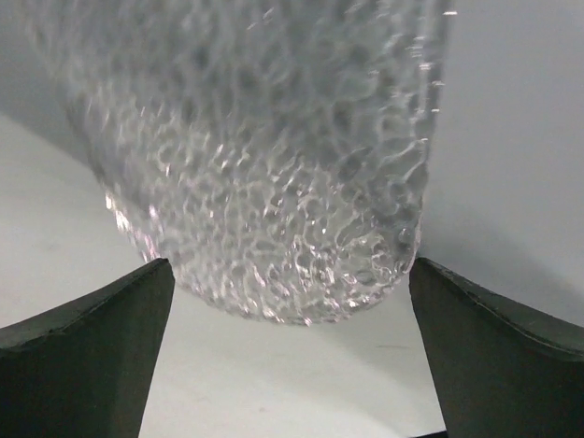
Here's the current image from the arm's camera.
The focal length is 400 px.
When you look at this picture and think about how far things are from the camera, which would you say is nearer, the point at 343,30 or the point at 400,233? point at 343,30
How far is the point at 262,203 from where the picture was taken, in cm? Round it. 14
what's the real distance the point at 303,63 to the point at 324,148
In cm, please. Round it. 3
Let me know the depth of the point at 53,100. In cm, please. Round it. 13
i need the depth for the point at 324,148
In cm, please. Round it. 12
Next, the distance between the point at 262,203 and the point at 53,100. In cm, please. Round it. 8
